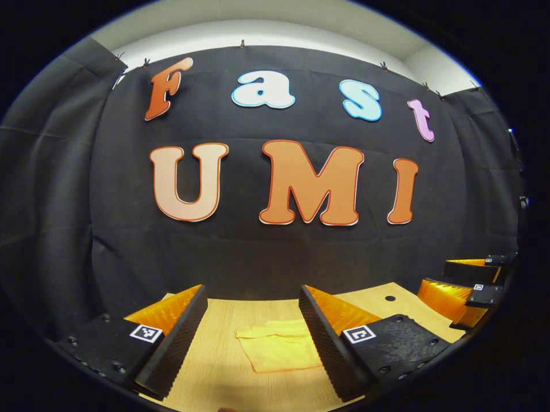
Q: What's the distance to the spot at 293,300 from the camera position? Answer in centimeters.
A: ~73.2 centimeters
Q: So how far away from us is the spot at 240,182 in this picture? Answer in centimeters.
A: ~64.1 centimeters
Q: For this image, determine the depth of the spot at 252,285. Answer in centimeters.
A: ~69.8 centimeters
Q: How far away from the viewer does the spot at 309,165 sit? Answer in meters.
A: ~0.636 meters
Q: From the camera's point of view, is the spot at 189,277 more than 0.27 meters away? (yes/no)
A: yes
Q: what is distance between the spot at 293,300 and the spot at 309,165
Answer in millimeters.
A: ~657 millimeters
